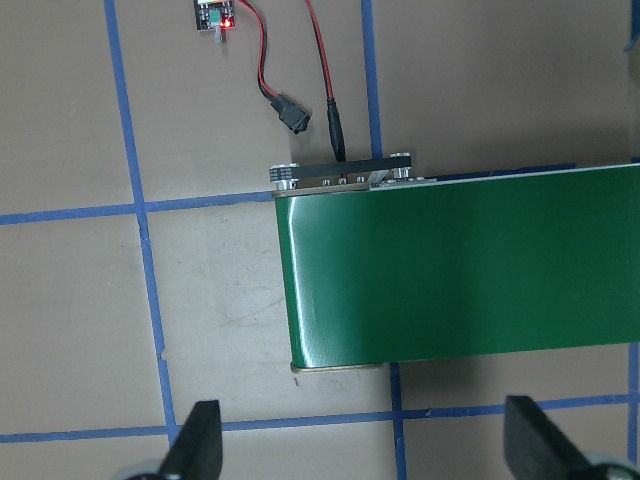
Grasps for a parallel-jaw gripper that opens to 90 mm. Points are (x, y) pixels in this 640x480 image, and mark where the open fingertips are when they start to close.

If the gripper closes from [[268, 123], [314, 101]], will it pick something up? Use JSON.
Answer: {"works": true}

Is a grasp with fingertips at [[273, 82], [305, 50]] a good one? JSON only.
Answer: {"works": false, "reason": "misses"}

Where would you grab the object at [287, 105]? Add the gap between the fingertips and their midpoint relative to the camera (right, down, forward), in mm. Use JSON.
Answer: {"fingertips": [[274, 130], [304, 97]], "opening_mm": 42, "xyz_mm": [-31, -121, 438]}

